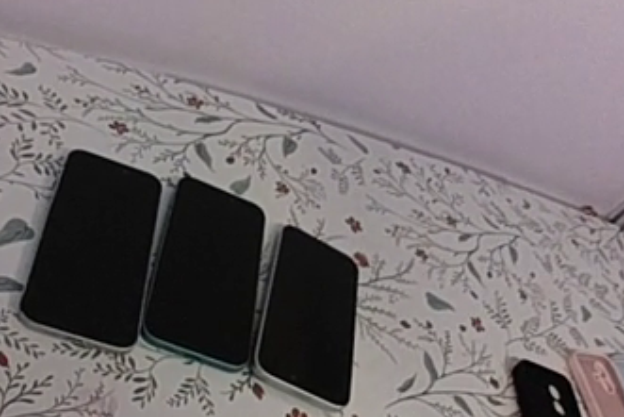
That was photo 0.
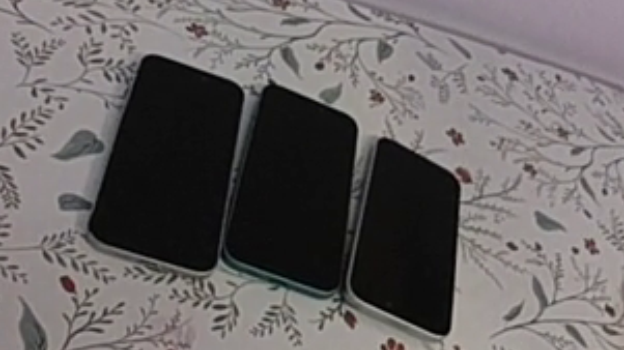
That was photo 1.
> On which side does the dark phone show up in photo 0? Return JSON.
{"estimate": "left"}
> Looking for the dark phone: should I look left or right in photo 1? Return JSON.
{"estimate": "left"}
